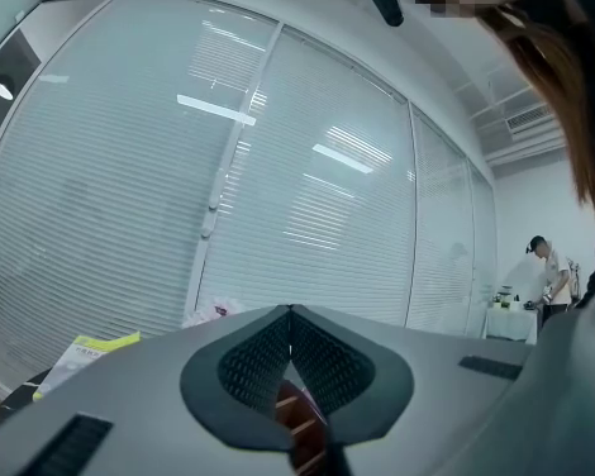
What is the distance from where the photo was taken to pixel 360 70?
965 mm

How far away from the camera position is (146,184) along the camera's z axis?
1.754 feet

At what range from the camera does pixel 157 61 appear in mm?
499

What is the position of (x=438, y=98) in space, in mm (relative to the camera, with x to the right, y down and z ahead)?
(1525, -1430, 1440)

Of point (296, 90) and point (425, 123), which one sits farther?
point (425, 123)

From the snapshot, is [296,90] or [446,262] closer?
[296,90]

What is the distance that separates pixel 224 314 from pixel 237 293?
18.4 centimetres

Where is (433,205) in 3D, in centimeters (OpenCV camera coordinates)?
(95.8, -20.6, 117.4)

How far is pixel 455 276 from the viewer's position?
128.2 cm

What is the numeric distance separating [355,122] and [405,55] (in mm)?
1470

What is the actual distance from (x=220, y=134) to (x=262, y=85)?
341mm

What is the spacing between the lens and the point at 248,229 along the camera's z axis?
26.88 inches

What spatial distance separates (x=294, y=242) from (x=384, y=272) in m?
0.524

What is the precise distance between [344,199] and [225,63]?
85.3 cm

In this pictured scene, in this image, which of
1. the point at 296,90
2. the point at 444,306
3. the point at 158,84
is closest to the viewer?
the point at 158,84

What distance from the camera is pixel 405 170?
106.0 cm

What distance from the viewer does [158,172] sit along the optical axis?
0.551 meters

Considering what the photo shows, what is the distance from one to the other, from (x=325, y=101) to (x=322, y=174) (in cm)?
42.6

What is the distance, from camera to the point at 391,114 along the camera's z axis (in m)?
1.057

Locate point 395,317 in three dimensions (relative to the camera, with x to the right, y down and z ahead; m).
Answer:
(0.539, 0.445, 0.973)

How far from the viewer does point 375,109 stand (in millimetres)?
991

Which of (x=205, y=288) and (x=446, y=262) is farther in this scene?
(x=446, y=262)

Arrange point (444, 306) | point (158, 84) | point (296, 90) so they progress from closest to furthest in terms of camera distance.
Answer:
1. point (158, 84)
2. point (296, 90)
3. point (444, 306)
